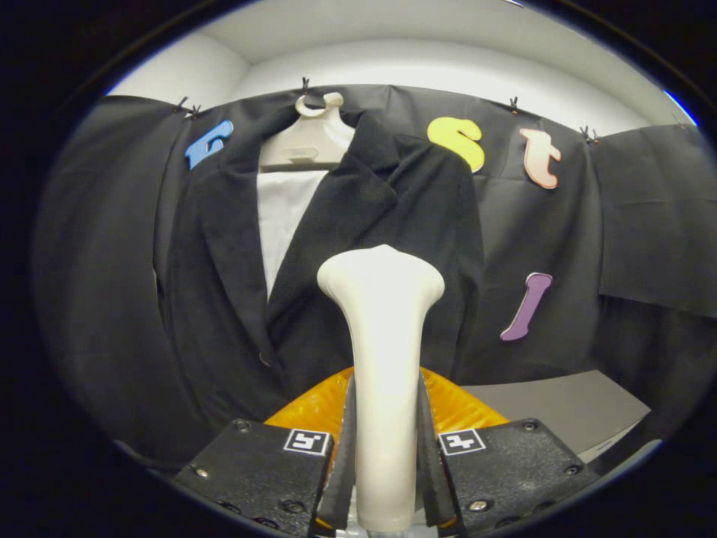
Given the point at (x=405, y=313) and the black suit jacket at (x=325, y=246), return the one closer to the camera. The point at (x=405, y=313)
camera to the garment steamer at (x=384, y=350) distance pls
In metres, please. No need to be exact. 0.12m
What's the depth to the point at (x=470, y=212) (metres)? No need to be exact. 0.24m
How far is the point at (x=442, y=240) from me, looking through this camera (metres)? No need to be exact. 0.24m
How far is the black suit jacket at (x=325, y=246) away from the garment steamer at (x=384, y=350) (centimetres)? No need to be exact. 13cm
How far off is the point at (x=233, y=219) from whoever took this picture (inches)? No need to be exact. 9in
